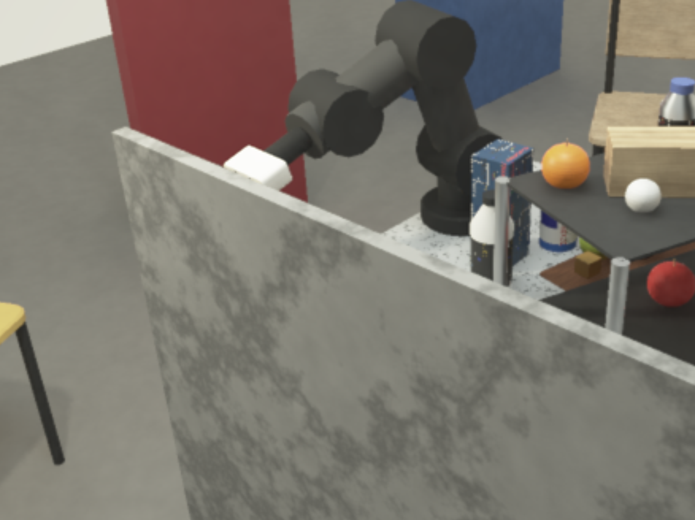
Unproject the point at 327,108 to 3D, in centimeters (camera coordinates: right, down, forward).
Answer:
(-2.9, -22.6, 136.4)

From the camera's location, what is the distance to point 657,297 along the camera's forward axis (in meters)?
1.287

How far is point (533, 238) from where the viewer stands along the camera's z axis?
1507 millimetres

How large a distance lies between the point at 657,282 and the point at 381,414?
21.07 inches

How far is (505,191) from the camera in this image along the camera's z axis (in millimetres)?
1209

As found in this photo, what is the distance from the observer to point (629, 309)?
1305 mm

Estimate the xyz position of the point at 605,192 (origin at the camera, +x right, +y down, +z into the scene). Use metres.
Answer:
(0.331, -0.087, 1.162)

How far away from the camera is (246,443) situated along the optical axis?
1.207 metres

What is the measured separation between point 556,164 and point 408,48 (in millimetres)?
322

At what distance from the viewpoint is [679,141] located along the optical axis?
3.652 ft

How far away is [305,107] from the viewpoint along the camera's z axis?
1.395 meters

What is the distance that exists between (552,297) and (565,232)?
0.147m

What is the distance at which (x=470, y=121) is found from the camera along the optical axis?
1450 millimetres

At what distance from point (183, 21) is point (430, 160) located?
153.3 cm
